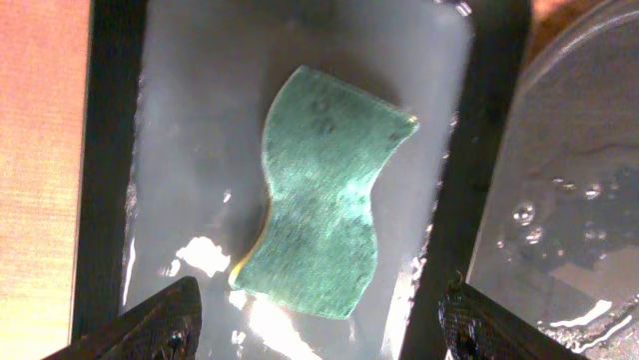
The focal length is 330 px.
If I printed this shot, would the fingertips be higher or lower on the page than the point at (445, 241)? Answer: lower
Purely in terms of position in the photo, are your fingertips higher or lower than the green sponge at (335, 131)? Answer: lower
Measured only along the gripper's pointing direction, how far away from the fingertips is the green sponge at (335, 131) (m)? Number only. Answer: 0.076
